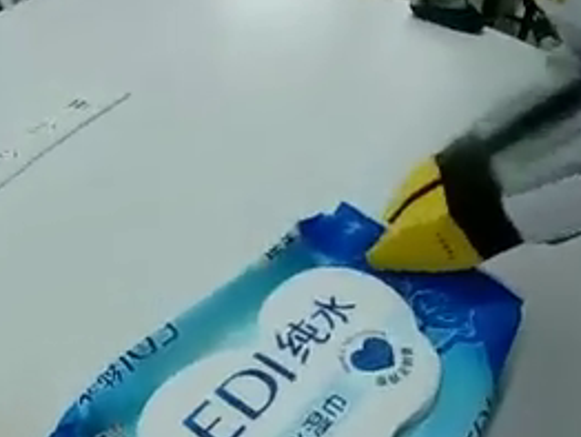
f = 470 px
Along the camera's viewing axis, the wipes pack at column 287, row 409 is 4.9 in out.
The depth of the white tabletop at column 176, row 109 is 14.4 in.
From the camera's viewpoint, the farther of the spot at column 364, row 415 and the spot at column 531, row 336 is the spot at column 531, row 336.
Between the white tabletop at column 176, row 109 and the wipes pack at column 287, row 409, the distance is 11.7 in.
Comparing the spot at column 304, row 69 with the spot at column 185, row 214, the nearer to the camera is the spot at column 185, row 214.
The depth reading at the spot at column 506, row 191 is 5.6 in.
